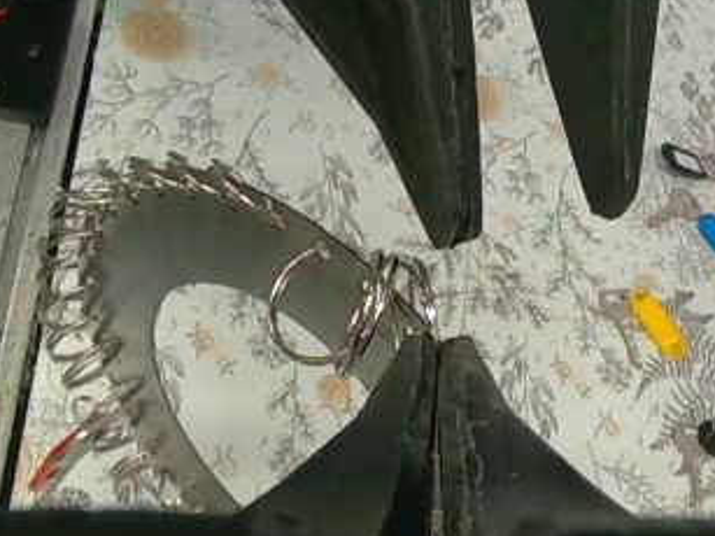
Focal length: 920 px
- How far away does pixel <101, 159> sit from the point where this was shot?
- I'd estimate 48.7 cm.
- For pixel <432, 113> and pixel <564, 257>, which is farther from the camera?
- The farther one is pixel <564, 257>.
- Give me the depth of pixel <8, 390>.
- That's 42.1 cm.
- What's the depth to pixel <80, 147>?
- 48.7 cm from the camera.
